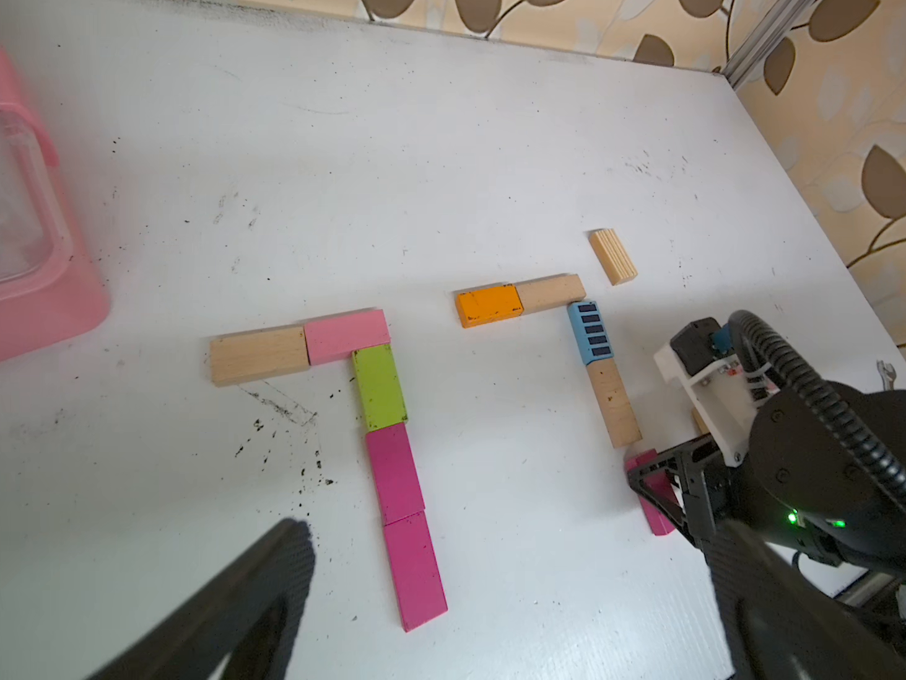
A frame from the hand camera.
Give me the fingertip distance to the ridged block located at column 613, row 255. [millimeters] 392
